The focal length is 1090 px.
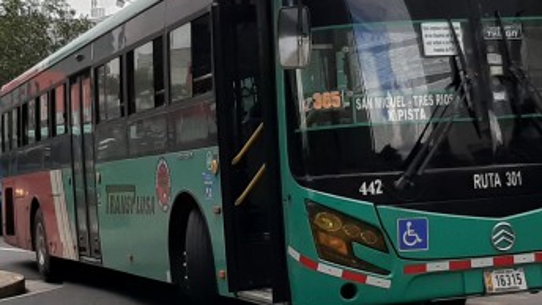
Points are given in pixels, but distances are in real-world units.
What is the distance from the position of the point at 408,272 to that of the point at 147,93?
4.56 meters

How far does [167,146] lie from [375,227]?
11.5 feet

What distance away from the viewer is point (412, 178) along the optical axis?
735cm

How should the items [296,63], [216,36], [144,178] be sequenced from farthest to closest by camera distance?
[144,178]
[216,36]
[296,63]

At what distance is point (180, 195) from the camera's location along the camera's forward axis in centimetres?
1002

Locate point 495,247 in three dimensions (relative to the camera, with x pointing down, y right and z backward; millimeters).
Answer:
(659, 1550, -7483)

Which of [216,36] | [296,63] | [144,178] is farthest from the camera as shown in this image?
[144,178]

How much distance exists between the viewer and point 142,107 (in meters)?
11.2

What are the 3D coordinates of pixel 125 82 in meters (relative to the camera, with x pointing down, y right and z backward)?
(-0.76, -1.58, -11.92)

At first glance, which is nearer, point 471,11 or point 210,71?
point 471,11

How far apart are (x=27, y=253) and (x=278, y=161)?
49.7 ft

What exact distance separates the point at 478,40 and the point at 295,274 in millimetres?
2075

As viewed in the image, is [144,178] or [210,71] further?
[144,178]

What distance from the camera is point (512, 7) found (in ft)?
25.2

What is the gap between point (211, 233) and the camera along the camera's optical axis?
915cm

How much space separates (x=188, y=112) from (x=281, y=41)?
8.78 ft

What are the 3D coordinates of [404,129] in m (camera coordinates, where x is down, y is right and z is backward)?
(-0.16, 0.91, -7.39)

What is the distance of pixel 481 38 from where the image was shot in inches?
298

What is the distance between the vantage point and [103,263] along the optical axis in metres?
13.2

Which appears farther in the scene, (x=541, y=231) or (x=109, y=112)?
(x=109, y=112)

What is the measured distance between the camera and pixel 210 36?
9.23 m

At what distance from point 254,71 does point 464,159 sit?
84.3 inches

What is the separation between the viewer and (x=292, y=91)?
7.54m
